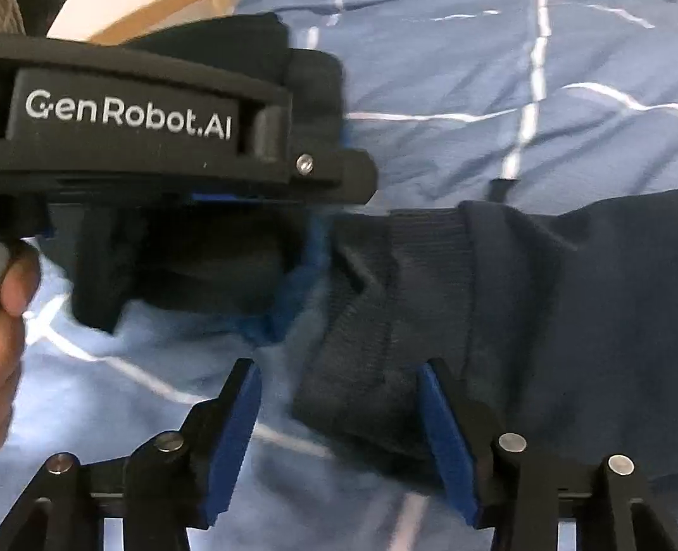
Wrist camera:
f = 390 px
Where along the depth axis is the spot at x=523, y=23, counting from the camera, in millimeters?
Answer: 342 millimeters
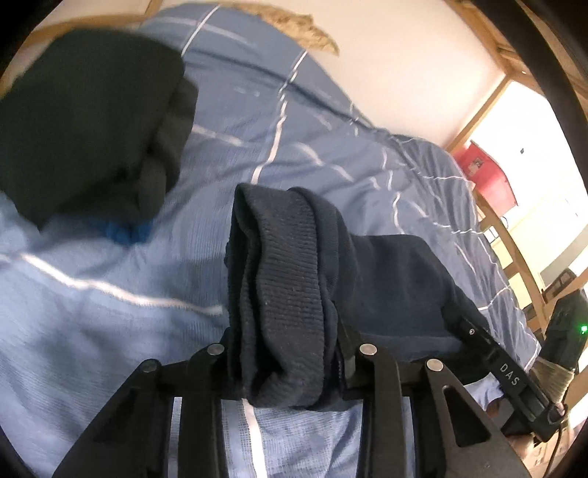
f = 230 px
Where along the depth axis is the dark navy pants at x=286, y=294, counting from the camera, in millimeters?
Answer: 82 millimeters
